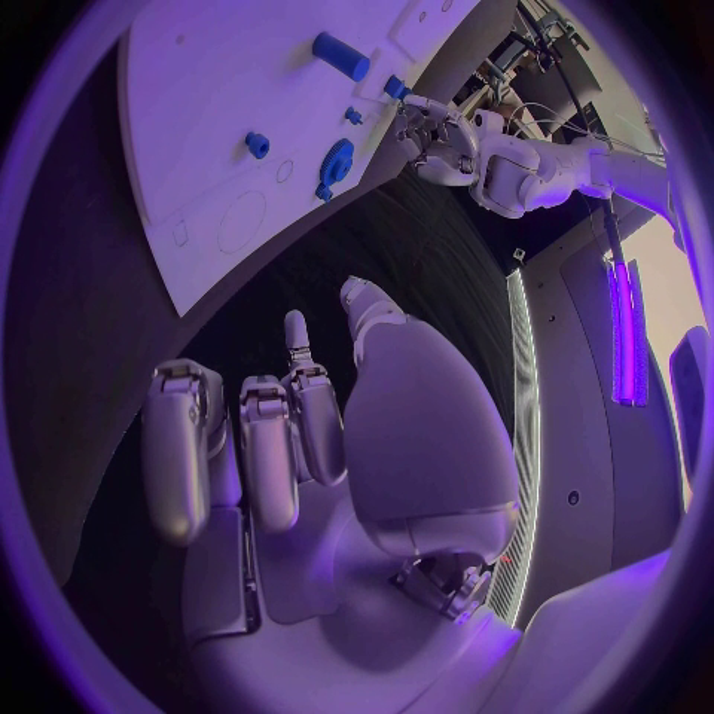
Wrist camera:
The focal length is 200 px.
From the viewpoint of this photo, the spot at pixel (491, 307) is 181.2 centimetres away.
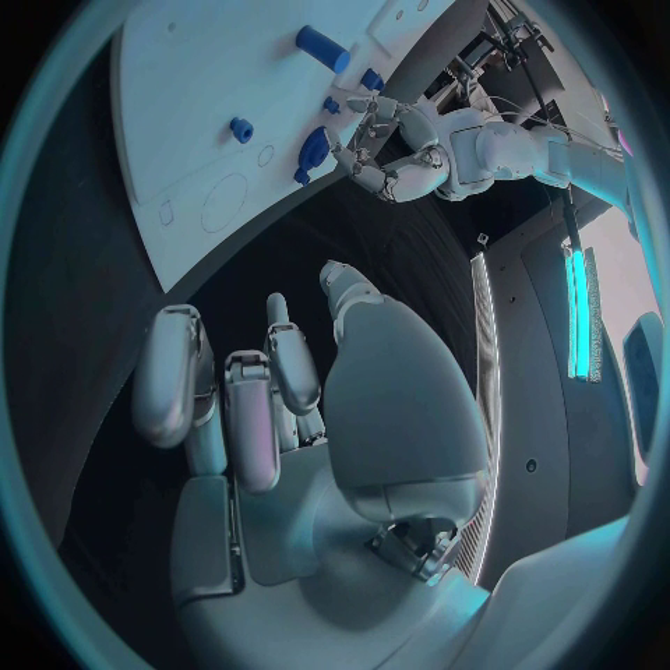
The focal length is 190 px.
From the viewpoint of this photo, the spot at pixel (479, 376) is 176.4 centimetres away.
